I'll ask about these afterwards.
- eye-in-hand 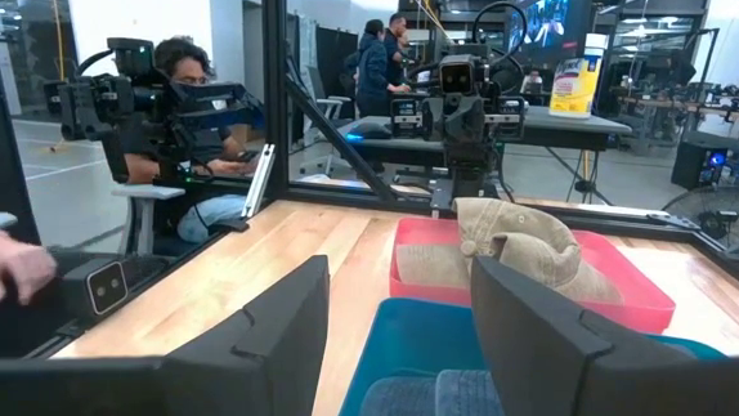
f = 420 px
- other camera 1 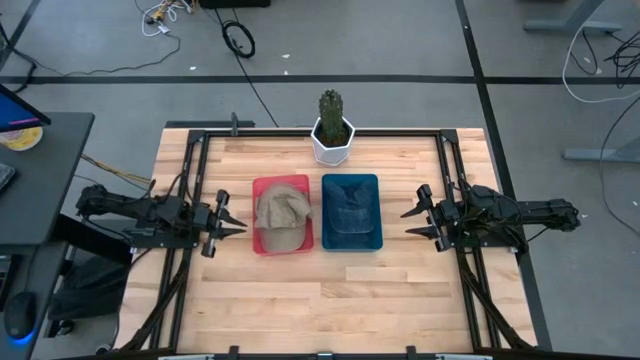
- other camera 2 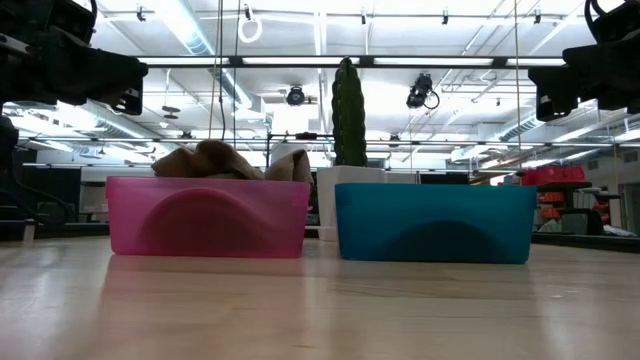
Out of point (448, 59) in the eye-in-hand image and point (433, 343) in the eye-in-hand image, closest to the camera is point (433, 343) in the eye-in-hand image.
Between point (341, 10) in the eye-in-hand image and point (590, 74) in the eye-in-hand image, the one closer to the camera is point (590, 74) in the eye-in-hand image.
